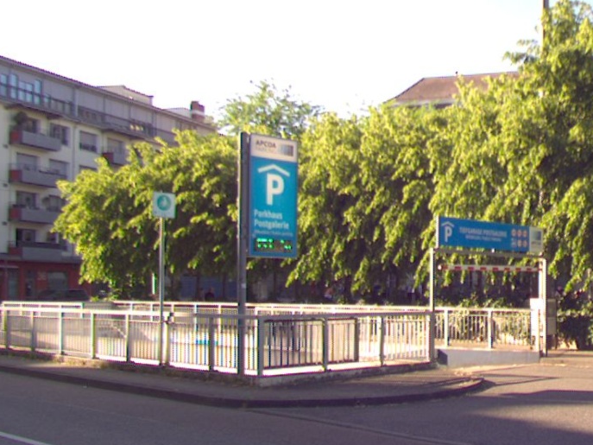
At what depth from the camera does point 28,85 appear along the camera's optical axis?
71.9m

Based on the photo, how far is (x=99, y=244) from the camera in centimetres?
3738

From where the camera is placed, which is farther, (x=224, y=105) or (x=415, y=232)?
(x=224, y=105)

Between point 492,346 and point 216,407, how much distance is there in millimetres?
9144

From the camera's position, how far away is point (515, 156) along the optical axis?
64.3ft

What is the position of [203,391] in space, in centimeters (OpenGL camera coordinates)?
(-138, -254, -1365)

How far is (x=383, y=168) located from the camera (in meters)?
27.3

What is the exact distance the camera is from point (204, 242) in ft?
114

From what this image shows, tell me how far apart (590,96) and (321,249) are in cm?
1247

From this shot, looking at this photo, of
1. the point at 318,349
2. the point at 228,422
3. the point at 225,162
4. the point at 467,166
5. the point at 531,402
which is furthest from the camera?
the point at 225,162

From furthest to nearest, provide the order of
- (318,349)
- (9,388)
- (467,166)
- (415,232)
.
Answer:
(415,232) → (467,166) → (9,388) → (318,349)

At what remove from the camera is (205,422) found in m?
10.9

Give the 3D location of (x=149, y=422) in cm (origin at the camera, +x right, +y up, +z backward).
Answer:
(-174, -238, -1091)

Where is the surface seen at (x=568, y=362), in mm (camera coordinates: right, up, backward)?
(5884, -2944, -17918)

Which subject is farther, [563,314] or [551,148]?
[563,314]

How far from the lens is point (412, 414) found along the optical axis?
11.1 metres

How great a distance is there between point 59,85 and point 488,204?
57.6m

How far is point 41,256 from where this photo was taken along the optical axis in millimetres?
70401

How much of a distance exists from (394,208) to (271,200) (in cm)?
1259

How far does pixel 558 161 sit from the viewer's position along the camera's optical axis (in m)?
18.9

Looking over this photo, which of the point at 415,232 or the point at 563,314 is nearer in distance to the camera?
the point at 563,314

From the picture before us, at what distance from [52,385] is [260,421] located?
6.50 meters

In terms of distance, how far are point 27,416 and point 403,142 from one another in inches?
693
